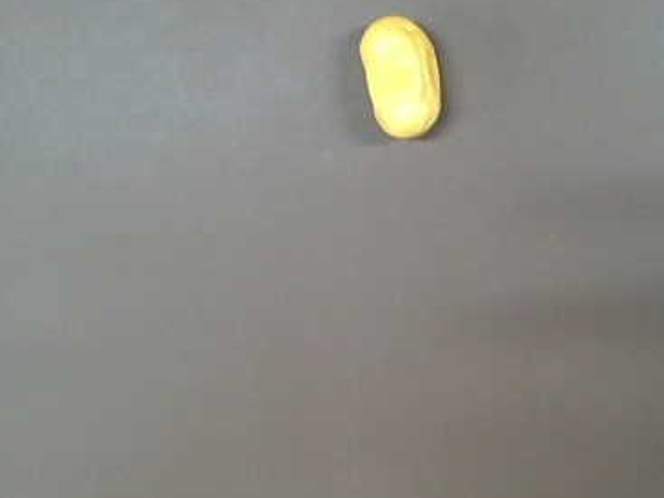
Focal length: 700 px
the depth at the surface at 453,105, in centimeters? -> 58.1
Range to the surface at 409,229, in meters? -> 0.601
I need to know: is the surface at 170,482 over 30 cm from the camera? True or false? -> True
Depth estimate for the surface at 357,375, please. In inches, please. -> 24.7
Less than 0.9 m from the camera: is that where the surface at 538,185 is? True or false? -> True
